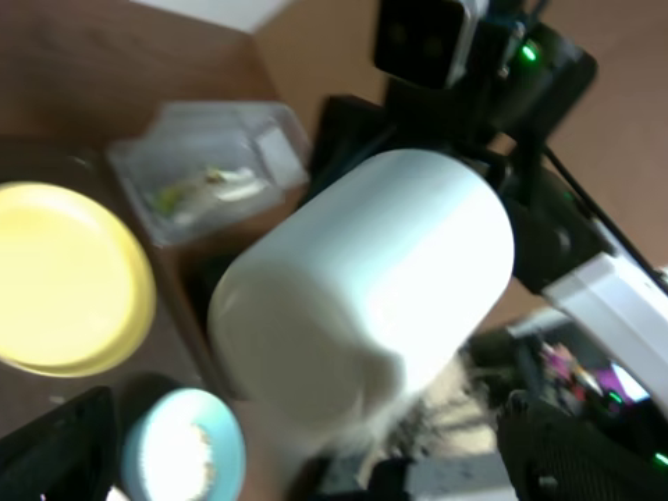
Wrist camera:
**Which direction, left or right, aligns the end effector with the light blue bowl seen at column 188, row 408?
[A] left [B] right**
[A]

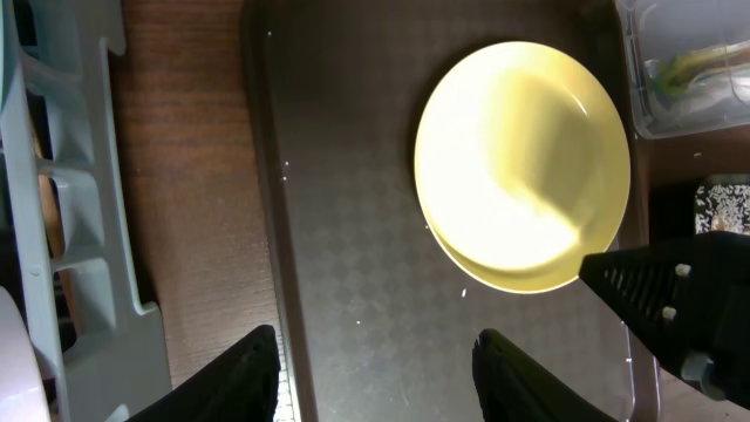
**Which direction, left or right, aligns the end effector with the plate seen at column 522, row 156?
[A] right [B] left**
[A]

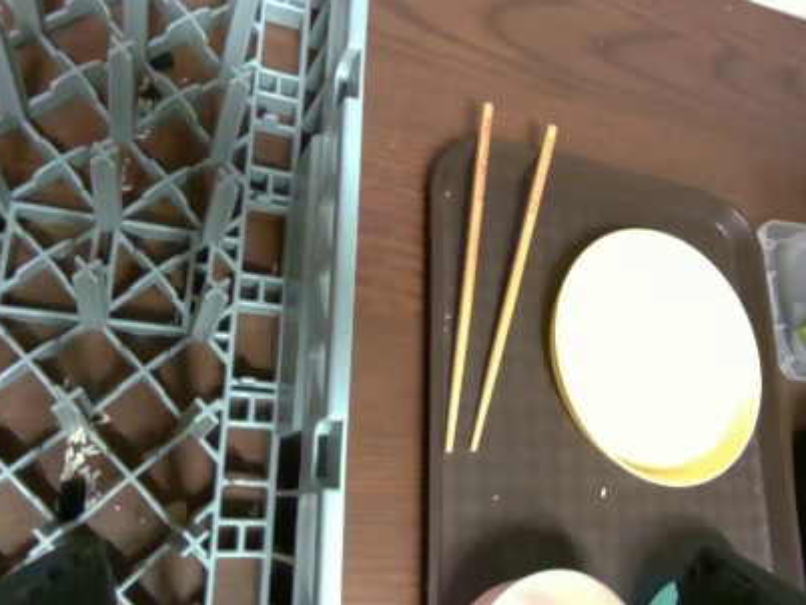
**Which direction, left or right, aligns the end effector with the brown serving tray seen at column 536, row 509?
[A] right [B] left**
[A]

